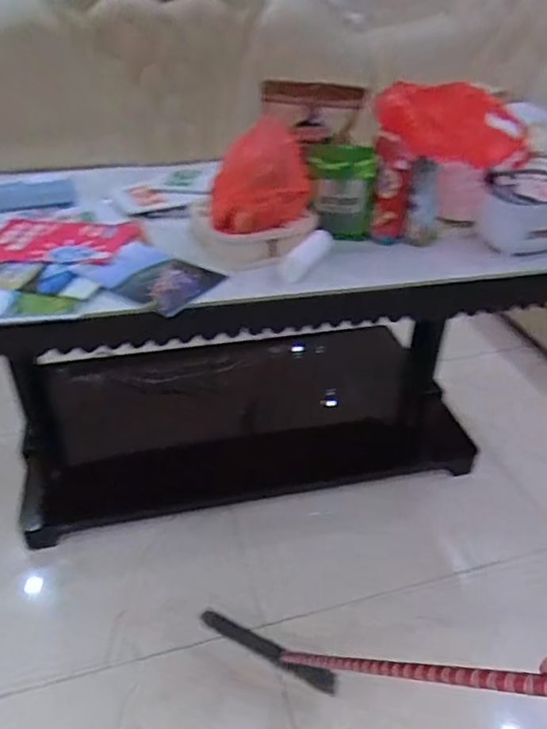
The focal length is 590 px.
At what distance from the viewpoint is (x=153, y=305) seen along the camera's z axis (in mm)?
1058

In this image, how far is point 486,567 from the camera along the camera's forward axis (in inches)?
56.68

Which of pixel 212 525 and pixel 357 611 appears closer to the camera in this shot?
pixel 357 611

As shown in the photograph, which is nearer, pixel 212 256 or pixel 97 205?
pixel 212 256

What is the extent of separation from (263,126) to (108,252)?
0.39 m

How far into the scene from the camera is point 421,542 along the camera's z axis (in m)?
1.52

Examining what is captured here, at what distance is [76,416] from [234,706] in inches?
43.06

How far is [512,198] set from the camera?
1.20 metres

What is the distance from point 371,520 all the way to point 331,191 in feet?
2.83

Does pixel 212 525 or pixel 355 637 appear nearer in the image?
pixel 355 637

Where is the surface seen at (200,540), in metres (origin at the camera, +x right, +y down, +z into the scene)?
(-0.182, 0.441, 1.466)

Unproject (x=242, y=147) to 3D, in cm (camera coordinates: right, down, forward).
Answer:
(-5.8, -41.2, 111.2)

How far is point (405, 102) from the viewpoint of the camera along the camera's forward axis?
1.14m

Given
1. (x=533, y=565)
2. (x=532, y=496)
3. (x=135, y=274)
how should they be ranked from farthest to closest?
(x=532, y=496)
(x=533, y=565)
(x=135, y=274)

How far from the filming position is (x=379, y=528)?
154.9 centimetres

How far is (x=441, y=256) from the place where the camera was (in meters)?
1.22

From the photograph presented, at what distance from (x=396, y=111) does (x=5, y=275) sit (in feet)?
2.69

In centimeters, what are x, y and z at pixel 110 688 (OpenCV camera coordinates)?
(-32.2, 64.0, 115.7)

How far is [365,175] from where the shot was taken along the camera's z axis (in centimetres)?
118.1

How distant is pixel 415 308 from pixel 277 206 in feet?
1.16

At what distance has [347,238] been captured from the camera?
1.28 metres

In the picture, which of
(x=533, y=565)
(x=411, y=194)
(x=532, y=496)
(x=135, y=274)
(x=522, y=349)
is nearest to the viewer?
(x=135, y=274)

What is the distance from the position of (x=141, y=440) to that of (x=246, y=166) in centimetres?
123.2
